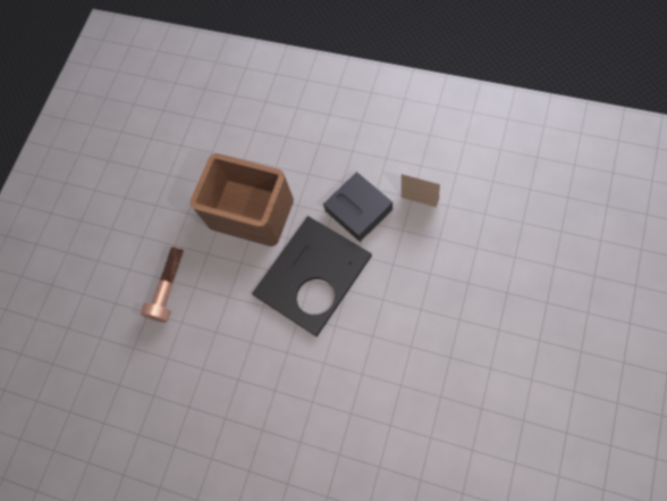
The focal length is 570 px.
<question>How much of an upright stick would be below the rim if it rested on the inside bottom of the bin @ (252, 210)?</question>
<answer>Roughly 6.7 cm</answer>
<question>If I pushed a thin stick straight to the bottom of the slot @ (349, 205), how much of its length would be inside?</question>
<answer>Roughly 0.4 cm</answer>
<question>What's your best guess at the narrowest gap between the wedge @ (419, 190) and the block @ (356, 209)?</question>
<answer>Roughly 2.1 cm</answer>
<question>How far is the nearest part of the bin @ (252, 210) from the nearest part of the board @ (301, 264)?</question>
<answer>Roughly 1.6 cm</answer>
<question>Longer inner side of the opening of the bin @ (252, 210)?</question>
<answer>Roughly 9.5 cm</answer>
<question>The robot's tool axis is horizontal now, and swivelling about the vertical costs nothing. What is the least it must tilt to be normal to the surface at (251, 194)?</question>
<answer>Roughly 90°</answer>
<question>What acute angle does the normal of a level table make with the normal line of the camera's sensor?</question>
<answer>Roughly 21°</answer>
